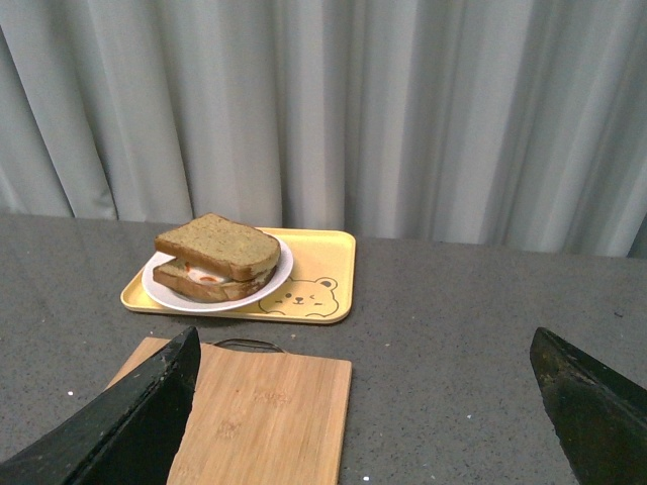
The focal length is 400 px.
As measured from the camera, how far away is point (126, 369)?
42.7cm

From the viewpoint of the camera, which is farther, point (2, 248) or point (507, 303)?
point (2, 248)

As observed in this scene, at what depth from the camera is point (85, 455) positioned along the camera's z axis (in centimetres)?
6.1

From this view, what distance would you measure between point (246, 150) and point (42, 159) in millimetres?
385

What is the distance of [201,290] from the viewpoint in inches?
20.10

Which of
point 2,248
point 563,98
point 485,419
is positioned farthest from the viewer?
point 2,248

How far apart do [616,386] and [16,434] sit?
48.2 cm

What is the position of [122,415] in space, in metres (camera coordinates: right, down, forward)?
(-0.035, 0.029, 0.069)

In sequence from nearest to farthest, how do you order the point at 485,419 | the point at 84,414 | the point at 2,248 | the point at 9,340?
1. the point at 84,414
2. the point at 485,419
3. the point at 9,340
4. the point at 2,248

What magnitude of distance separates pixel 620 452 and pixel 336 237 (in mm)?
629

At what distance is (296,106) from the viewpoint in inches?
24.70

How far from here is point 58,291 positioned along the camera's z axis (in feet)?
1.893

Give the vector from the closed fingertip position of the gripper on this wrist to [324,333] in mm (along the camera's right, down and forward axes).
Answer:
(-8, 84, 394)

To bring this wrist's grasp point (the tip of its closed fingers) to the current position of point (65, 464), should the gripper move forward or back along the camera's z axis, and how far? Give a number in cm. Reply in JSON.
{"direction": "back", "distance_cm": 4.1}

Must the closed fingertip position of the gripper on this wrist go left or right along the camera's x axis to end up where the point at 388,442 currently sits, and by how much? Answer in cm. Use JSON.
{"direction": "right", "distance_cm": 5.2}

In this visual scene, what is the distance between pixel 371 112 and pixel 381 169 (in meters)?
0.092

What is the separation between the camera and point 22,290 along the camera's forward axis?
580 mm

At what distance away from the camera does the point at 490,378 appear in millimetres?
431

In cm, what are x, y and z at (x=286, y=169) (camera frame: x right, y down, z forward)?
(-6.5, -13.6, 70.0)

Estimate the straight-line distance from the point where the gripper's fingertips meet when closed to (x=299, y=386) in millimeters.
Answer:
315

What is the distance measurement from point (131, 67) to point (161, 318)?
0.364m

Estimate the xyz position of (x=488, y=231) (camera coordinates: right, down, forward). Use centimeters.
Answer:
(28.3, -2.7, 68.9)

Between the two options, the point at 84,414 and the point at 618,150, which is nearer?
the point at 84,414

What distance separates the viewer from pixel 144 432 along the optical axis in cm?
7.4

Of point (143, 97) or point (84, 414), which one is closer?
point (84, 414)

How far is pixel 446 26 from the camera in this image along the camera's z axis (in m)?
0.567

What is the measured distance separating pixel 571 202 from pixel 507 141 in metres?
0.148
